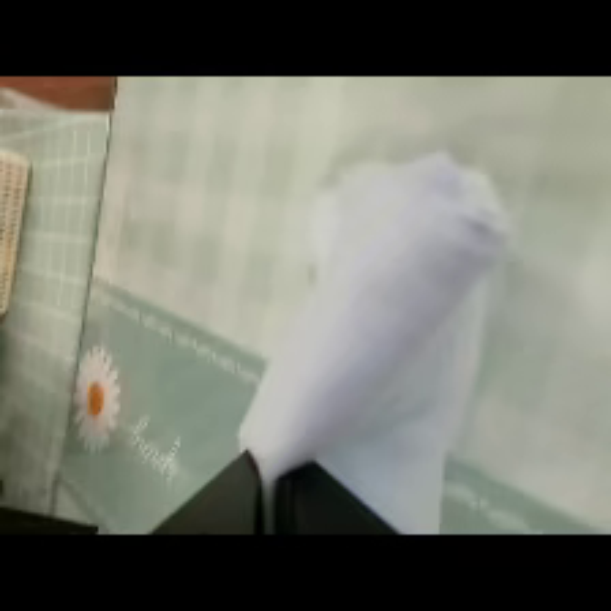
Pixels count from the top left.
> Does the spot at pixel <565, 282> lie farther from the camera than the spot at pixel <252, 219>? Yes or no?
no
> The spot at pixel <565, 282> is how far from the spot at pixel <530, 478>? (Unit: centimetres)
10.2
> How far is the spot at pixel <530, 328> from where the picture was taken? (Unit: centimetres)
32.0
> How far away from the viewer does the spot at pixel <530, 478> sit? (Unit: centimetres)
32.4
